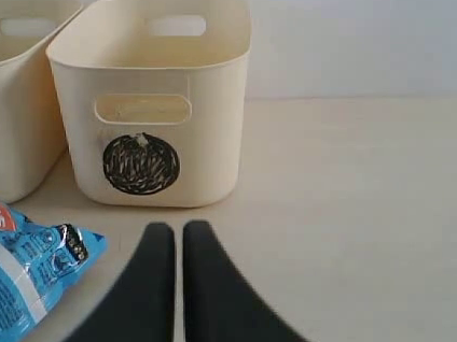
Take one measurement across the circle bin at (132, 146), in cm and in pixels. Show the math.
True size ≈ 15.5 cm
Edge pixels: (59, 101), (243, 101)
Size in pixels = 243 − 59 = 184 px
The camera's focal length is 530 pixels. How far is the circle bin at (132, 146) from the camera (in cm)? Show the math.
Distance from the camera = focal length × true size / size in pixels = 530 × 15.5 / 184 = 44.6 cm
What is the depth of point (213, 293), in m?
0.085
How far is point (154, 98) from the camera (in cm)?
65.1
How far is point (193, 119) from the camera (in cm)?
43.3
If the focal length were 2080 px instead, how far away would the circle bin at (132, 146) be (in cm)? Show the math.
Distance from the camera = focal length × true size / size in pixels = 2080 × 15.5 / 184 = 175.2 cm
